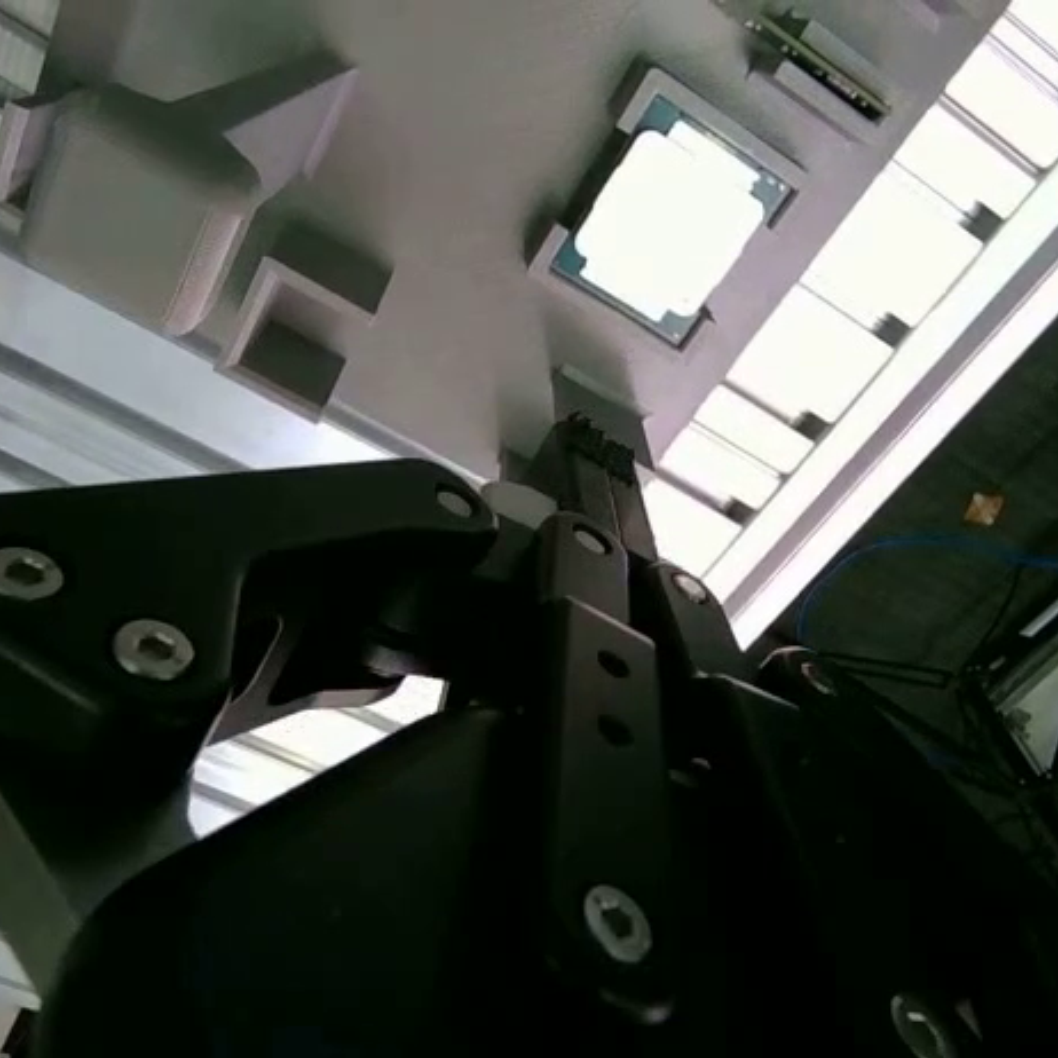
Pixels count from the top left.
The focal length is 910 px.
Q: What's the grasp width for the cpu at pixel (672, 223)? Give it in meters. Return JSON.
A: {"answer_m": 0.04}
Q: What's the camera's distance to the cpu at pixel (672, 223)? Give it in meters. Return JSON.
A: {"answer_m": 0.26}
